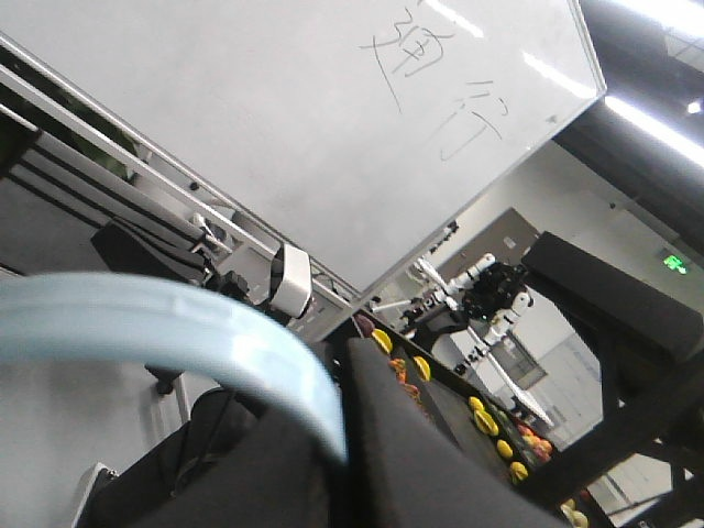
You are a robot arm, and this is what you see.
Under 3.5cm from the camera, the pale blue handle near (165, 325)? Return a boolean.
false

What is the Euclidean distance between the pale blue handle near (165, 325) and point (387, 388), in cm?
4.5cm

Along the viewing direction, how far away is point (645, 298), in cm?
108.7cm

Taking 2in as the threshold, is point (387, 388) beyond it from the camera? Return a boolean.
true

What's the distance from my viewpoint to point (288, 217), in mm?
1276mm

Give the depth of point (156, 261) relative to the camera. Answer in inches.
15.5in

